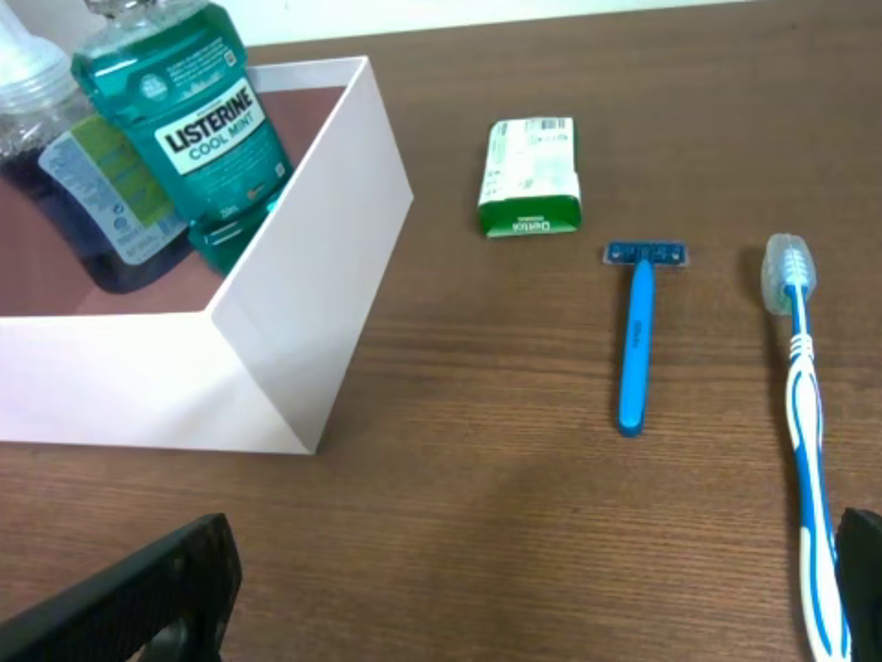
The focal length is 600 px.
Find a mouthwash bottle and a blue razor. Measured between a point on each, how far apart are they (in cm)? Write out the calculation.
Mouthwash bottle: pixel (162, 63), depth ≈ 26.8 cm
Blue razor: pixel (644, 254), depth ≈ 31.0 cm
Offset in the image plane ≈ 24.1 cm
Depth offset = 31.0 - 26.8 = 4.2 cm
Straight-line distance = sqrt(offset in the image plane^2 + depth offset^2) = sqrt(24.1^2 + 4.2^2) = 24.5 cm
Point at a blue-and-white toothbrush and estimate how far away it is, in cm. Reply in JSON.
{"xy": [791, 274], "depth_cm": 26.8}
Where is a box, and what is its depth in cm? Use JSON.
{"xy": [199, 361], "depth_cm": 21.4}
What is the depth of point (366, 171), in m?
0.316
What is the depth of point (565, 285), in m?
0.316
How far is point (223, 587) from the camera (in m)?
0.091
